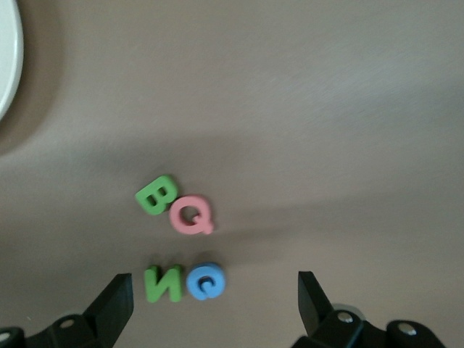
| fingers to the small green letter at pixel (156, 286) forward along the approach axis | 70 mm. |
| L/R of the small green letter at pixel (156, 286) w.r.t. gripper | Left. |
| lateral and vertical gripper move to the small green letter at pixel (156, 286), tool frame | 54 mm to the left and 44 mm down. |
